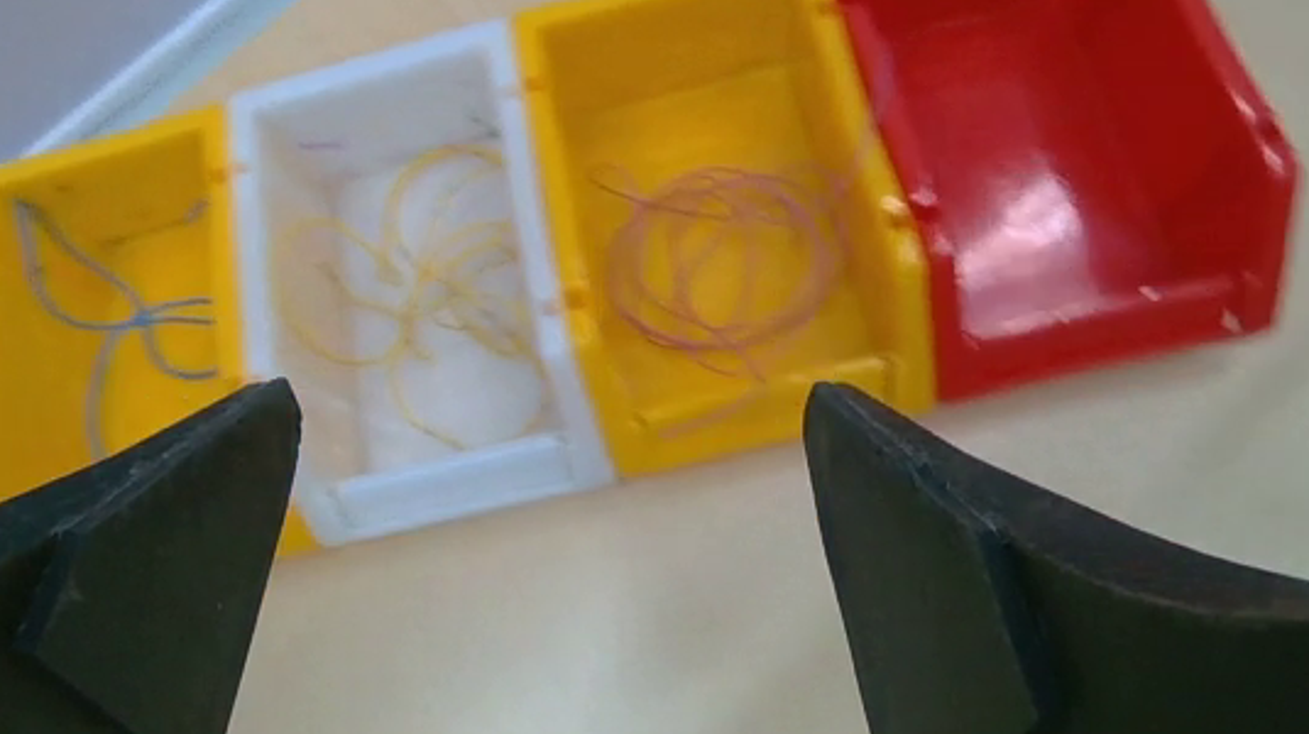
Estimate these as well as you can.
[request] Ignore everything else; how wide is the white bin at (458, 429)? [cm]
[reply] about 11.9 centimeters
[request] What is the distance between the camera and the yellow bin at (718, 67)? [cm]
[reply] about 42.0 centimeters
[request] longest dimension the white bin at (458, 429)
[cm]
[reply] about 18.2 centimeters
